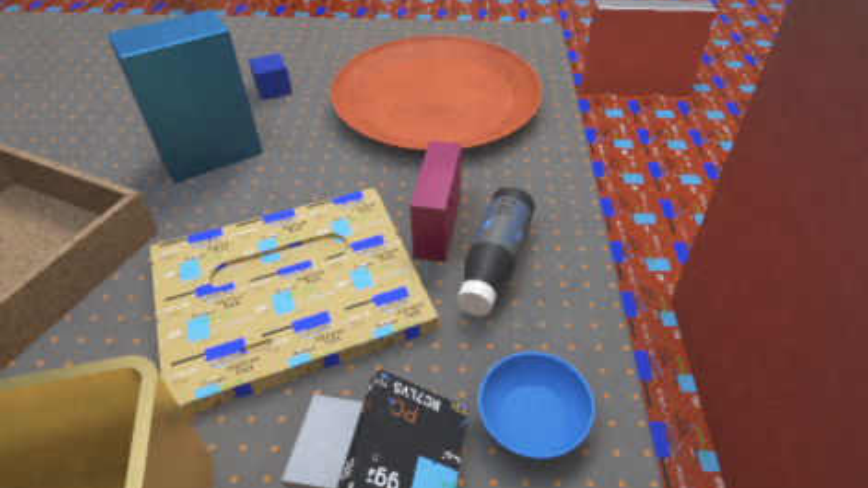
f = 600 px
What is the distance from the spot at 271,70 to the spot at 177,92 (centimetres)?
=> 16.8
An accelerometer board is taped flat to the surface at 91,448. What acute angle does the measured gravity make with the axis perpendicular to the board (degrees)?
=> 90
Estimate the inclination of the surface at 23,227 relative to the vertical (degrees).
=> 90
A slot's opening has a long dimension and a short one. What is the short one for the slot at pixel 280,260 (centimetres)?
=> 3.6
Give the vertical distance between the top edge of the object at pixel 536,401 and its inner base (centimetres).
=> 2.0
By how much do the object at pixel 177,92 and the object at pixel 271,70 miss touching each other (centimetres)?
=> 6.2
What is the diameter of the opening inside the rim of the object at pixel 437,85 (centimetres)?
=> 25.4
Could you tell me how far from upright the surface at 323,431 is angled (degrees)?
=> 90
